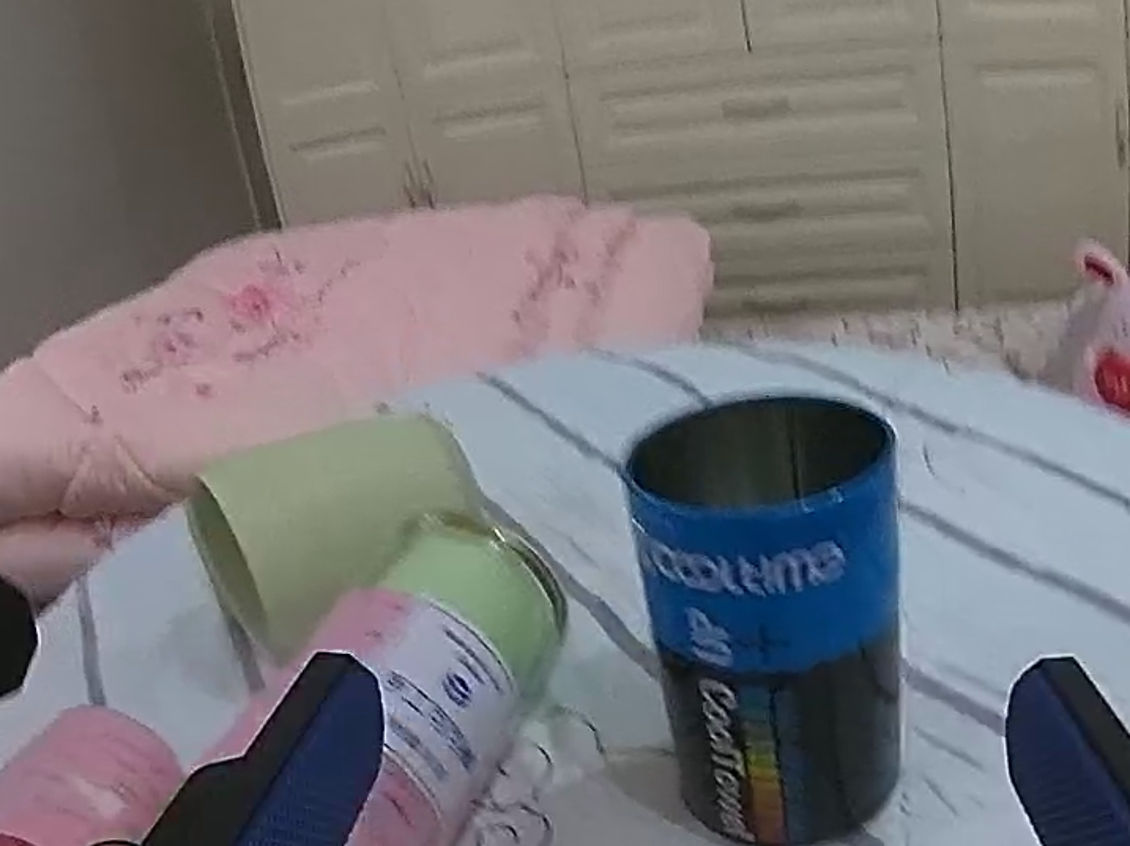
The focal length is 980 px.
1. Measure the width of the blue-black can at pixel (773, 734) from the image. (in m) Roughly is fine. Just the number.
0.06
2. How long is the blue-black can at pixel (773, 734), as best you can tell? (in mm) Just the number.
119
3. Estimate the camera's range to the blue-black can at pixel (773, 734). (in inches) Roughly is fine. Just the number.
9
